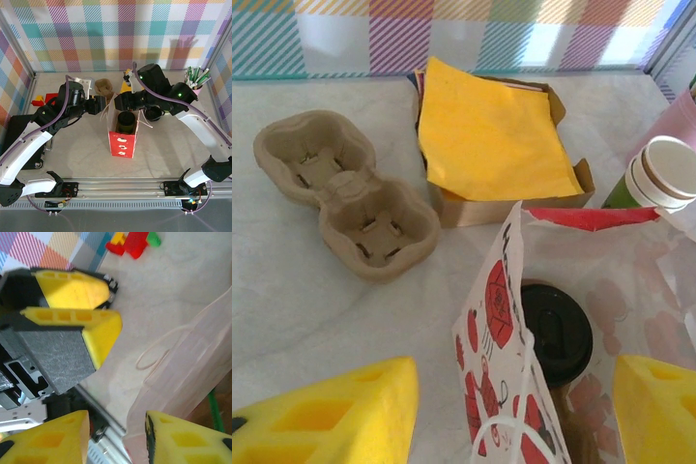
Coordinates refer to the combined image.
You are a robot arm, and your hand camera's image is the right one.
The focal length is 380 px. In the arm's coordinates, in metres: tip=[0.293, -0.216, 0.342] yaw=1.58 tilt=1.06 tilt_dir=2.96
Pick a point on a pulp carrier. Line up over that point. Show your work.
Pulp carrier: at (343, 198)
Where the gripper would land: (400, 450)
Offset right in the picture ≈ -0.094 m
Offset up in the picture ≈ 0.219 m
Picture right, in the arm's axes = (cos(yaw), sin(yaw)) = (cos(1.58), sin(1.58)) = (-0.009, 1.000)
Picture up, in the arm's axes = (-sin(yaw), cos(yaw)) = (-1.000, -0.009)
Move = offset right * picture right + offset up * picture up = -0.094 * (-0.009, 1.000) + 0.219 * (-1.000, -0.009) = (-0.218, -0.096) m
New position = tip + move = (0.293, -0.216) + (-0.218, -0.096) = (0.075, -0.312) m
Distance to move = sqrt((-0.218)^2 + (-0.096)^2) = 0.238 m
Lined up before the move (within 0.02 m)? 0.238 >= 0.02, so no
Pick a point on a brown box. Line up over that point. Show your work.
Brown box: at (461, 207)
Where the gripper would land: (400, 450)
Offset right in the picture ≈ 0.029 m
Offset up in the picture ≈ 0.245 m
Picture right, in the arm's axes = (cos(yaw), sin(yaw)) = (cos(1.58), sin(1.58)) = (-0.009, 1.000)
Picture up, in the arm's axes = (-sin(yaw), cos(yaw)) = (-1.000, -0.009)
Move = offset right * picture right + offset up * picture up = 0.029 * (-0.009, 1.000) + 0.245 * (-1.000, -0.009) = (-0.245, 0.027) m
New position = tip + move = (0.293, -0.216) + (-0.245, 0.027) = (0.048, -0.189) m
Distance to move = sqrt((-0.245)^2 + 0.027^2) = 0.246 m
Lined up before the move (within 0.02 m)? 0.246 >= 0.02, so no
